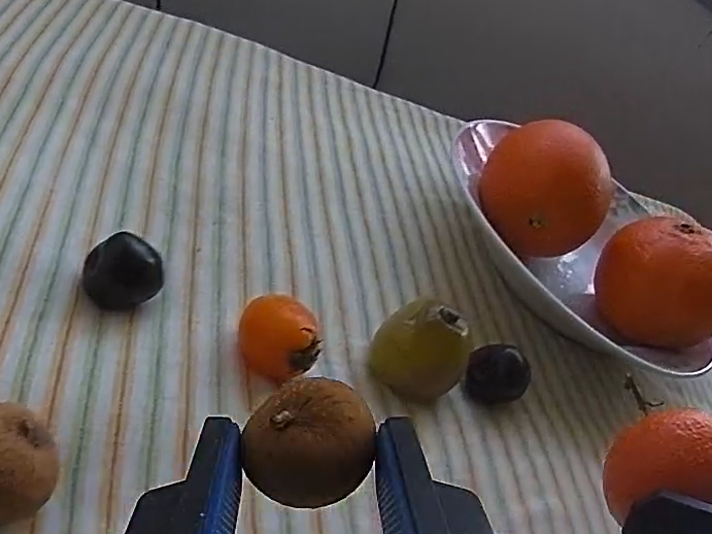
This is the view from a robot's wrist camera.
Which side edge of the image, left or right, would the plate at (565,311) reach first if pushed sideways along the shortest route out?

Right

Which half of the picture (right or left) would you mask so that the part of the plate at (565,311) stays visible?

Left

